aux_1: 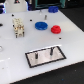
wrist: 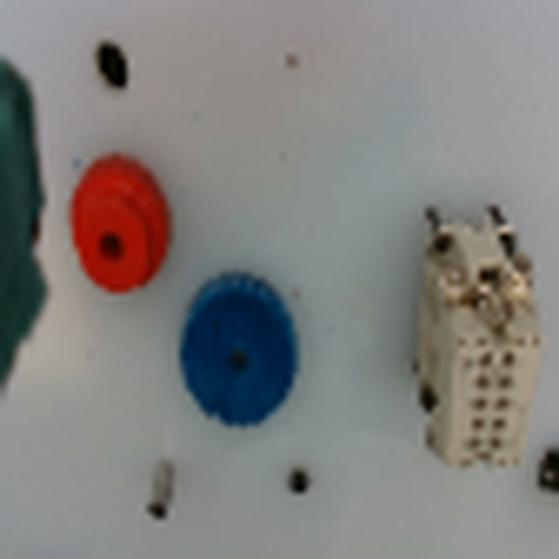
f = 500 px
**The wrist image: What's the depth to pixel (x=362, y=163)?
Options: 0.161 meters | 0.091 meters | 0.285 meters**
0.285 meters

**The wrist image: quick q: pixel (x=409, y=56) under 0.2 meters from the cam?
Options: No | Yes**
No

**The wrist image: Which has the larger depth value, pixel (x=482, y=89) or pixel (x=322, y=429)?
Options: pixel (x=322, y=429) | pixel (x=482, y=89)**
pixel (x=322, y=429)

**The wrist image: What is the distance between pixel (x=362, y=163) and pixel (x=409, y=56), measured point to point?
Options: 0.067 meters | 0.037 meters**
0.067 meters

